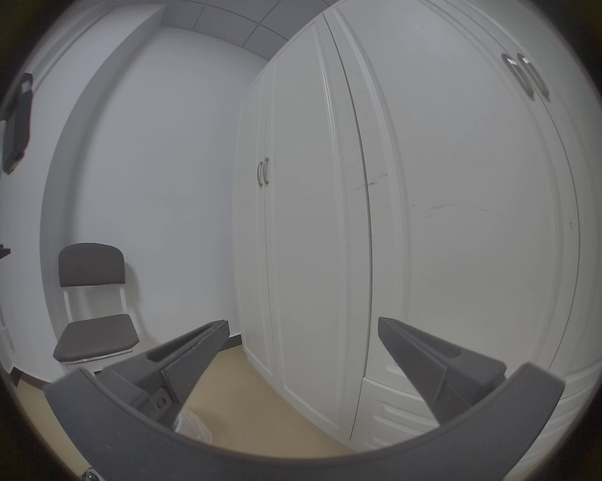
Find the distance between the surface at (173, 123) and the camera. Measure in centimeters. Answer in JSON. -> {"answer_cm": 76.4}
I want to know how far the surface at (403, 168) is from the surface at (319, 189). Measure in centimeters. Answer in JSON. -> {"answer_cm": 20.0}
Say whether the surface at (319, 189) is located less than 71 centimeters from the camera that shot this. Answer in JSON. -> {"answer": true}
